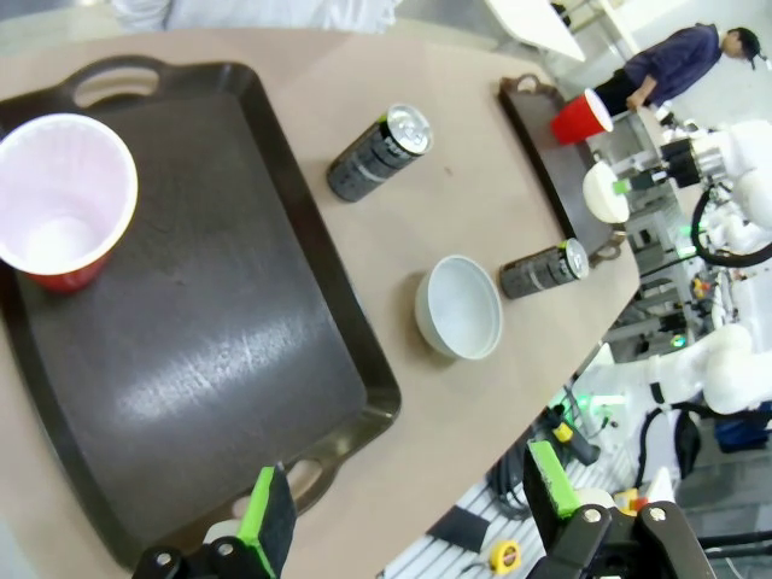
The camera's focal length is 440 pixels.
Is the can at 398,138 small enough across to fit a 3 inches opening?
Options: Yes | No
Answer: Yes
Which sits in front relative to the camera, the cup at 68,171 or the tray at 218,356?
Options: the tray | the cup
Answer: the cup
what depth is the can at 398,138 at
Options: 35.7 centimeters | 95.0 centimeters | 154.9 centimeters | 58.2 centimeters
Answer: 35.7 centimeters
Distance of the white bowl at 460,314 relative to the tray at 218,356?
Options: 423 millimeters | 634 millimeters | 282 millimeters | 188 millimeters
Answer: 282 millimeters
